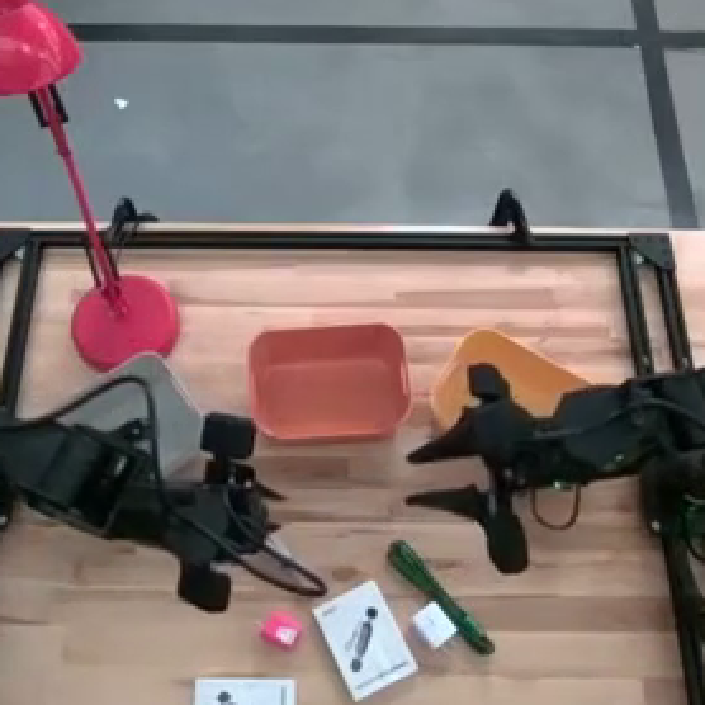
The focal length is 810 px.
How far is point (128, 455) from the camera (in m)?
0.69
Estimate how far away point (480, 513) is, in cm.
69.9
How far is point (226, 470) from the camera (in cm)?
78.6
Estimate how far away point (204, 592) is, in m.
0.77
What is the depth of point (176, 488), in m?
0.66
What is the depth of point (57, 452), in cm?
66.2
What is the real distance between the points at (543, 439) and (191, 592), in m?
0.36
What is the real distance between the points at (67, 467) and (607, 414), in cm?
42.9
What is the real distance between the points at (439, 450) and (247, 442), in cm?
18.2
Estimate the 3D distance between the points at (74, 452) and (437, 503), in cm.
32.1
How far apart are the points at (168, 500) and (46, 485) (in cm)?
10.2
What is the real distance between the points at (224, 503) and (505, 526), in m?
0.25
